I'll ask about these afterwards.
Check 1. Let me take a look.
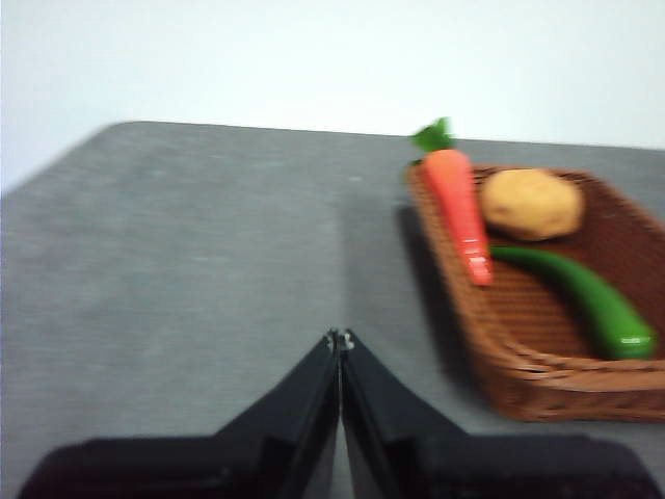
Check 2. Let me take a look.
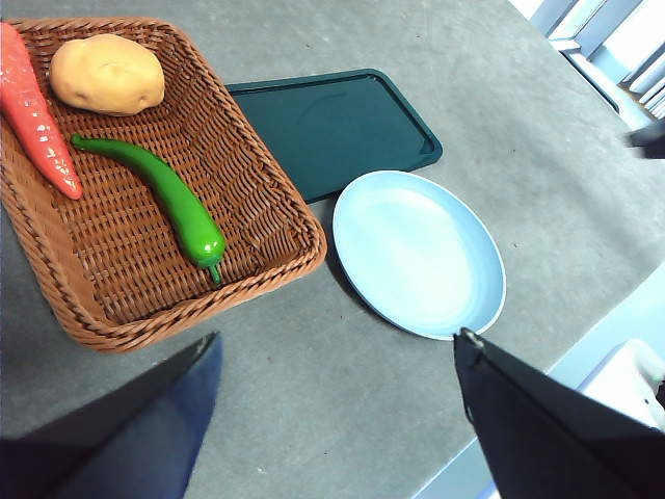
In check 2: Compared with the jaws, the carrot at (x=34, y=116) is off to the left.
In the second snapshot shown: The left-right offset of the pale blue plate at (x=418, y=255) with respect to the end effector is 0.083 m to the right.
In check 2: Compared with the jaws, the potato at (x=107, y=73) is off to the left.
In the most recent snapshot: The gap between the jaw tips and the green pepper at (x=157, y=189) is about 0.303 m.
